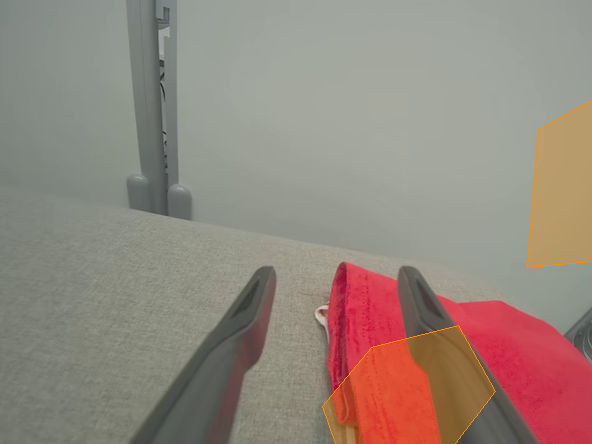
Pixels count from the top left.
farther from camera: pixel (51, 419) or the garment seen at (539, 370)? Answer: the garment seen at (539, 370)
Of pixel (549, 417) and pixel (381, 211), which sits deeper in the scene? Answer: pixel (381, 211)
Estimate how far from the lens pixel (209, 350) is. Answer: around 2.9 inches
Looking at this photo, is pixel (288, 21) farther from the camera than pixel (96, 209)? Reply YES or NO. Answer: YES
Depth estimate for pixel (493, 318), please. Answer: around 7.4 inches
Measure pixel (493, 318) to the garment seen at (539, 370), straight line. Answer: around 1.6 inches
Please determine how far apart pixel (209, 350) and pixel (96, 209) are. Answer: around 9.5 inches
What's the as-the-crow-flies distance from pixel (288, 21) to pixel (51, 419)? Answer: around 18.8 inches
